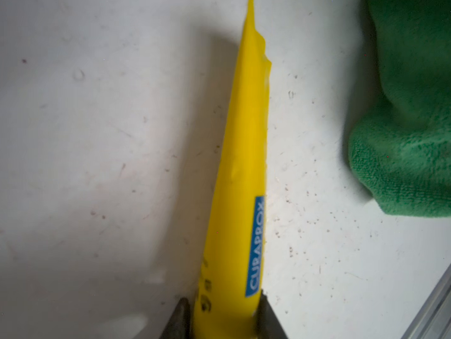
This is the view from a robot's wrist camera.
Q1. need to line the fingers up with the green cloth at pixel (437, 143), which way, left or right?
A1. right

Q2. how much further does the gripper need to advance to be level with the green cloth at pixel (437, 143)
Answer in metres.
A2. about 0.032m

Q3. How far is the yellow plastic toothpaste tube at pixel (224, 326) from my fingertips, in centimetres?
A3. about 2.1cm

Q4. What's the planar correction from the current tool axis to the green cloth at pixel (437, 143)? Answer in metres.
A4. right by 0.100m, up by 0.059m

